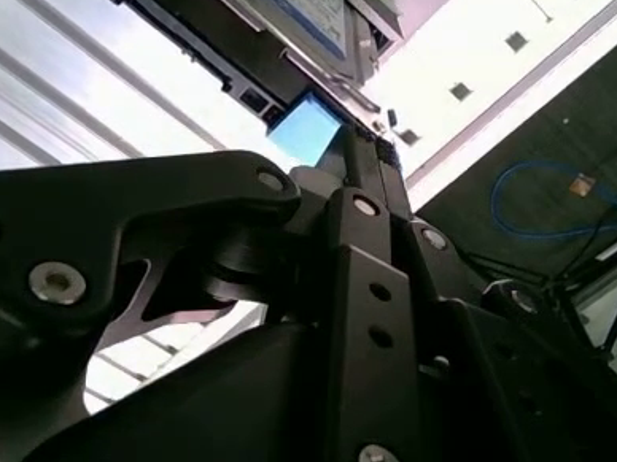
<question>depth from camera for the point at (352,94)
Measure in m.</question>
<answer>0.201 m</answer>
<question>depth from camera for the point at (355,429)
Measure in m.</question>
<answer>0.071 m</answer>
<question>depth from camera for the point at (108,226)
Measure in m.</question>
<answer>0.086 m</answer>
<question>depth from camera for the point at (143,370)
Measure in m.</question>
<answer>0.486 m</answer>
